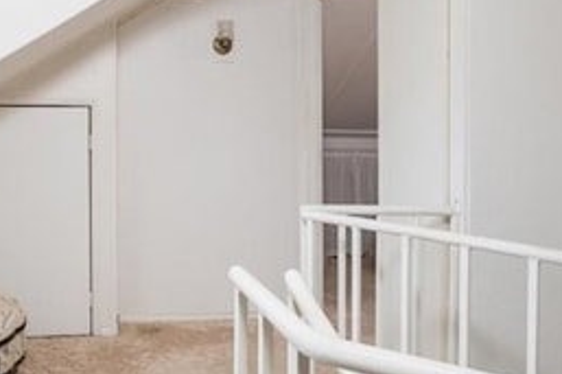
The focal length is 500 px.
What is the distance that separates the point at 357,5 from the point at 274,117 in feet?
3.21

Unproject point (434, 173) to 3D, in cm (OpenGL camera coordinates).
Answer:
(51, 7, -207)

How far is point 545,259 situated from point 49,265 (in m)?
2.27

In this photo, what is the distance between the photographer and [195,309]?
3.14 metres

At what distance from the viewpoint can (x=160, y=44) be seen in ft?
9.41

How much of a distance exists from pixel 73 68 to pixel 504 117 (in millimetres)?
2051

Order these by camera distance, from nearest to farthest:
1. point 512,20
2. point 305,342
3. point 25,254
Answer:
point 305,342, point 512,20, point 25,254

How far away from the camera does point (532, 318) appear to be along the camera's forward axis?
1455mm

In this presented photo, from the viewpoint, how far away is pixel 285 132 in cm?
323

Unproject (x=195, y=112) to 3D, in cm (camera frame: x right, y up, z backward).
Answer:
(-55, 47, -301)

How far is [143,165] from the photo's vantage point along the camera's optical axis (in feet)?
9.61

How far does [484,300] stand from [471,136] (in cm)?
57

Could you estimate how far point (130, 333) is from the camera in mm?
2846

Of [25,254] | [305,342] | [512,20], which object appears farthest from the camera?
[25,254]

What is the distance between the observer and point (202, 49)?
9.74 ft

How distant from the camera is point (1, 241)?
2.54 m

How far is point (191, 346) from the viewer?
277cm

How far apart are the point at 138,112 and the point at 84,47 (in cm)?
51

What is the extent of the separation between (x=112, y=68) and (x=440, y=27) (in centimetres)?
168

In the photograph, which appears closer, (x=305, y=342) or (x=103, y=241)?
(x=305, y=342)

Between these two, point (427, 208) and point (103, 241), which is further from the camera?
point (103, 241)

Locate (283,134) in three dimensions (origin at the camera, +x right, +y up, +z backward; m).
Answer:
(-0.04, 0.35, -3.23)

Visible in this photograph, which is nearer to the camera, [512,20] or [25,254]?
[512,20]
